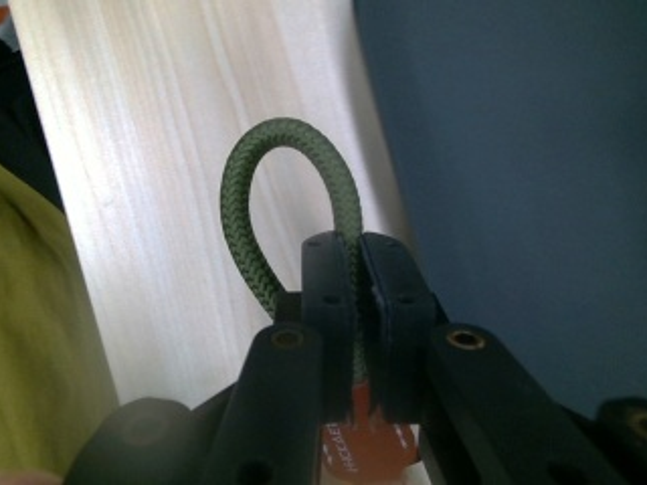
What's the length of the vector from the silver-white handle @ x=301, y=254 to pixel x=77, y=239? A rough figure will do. I can't find the silver-white handle in this picture.
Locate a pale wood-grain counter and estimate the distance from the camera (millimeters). x=146, y=192, 177 mm
